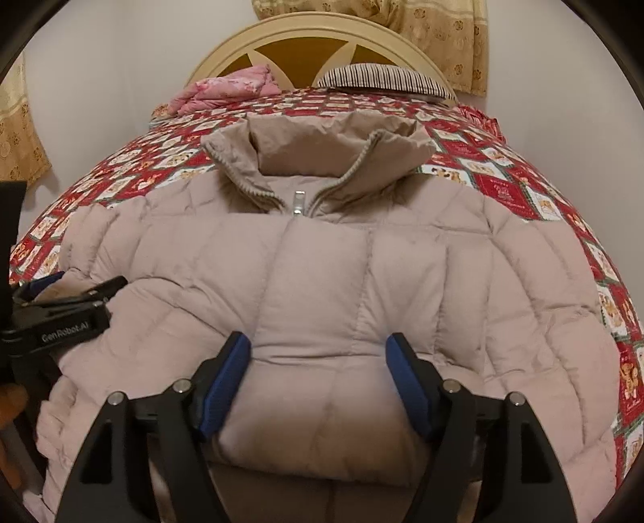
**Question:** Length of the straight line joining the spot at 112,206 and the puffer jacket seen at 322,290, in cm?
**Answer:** approx. 37.1 centimeters

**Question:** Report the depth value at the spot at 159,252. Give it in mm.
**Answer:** approx. 150 millimeters

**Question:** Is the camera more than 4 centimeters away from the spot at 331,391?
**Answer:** yes

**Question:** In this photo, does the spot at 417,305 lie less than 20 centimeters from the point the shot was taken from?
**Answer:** yes

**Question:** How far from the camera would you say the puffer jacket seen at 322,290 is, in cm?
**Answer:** approx. 11.4 centimeters

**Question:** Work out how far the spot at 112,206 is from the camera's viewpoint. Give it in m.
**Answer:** approx. 0.276 meters

